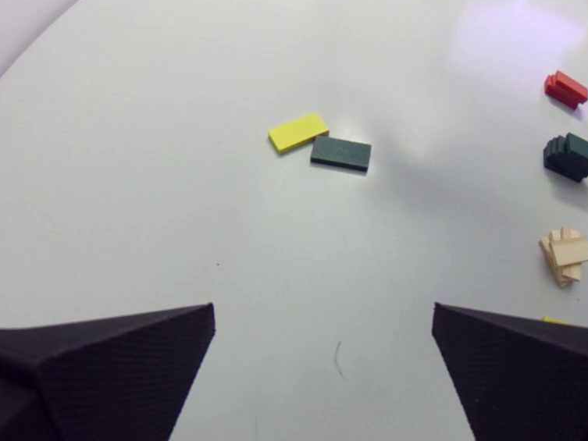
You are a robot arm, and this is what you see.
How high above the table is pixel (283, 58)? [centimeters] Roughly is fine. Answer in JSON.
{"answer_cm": 0}
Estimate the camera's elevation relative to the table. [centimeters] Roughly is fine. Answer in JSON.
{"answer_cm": 21}
